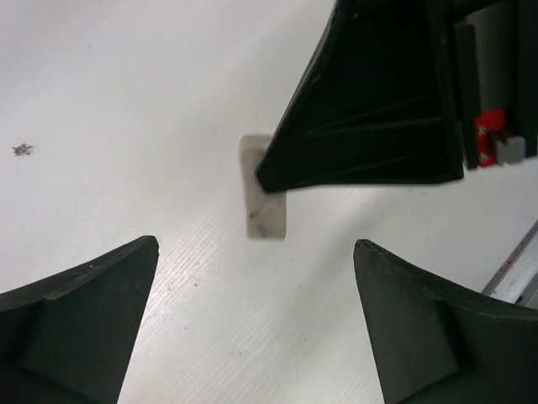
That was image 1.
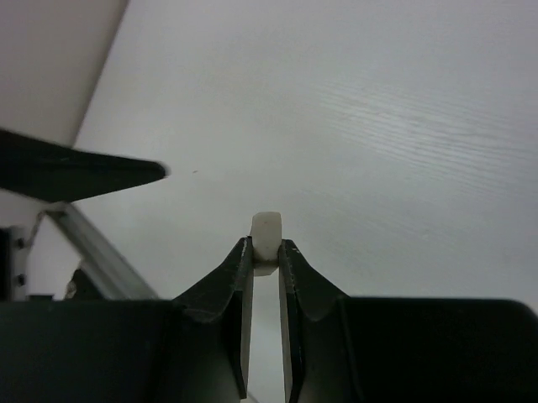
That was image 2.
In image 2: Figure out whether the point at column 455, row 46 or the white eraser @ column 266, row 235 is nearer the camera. The white eraser @ column 266, row 235.
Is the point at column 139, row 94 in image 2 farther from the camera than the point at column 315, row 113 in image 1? Yep.
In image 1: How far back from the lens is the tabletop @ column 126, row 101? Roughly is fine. Roughly 36cm.
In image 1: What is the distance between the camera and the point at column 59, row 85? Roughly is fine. Roughly 37cm.
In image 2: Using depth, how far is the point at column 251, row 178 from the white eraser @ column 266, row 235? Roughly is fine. Roughly 24cm.
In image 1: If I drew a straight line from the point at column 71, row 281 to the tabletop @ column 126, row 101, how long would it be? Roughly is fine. Roughly 31cm.
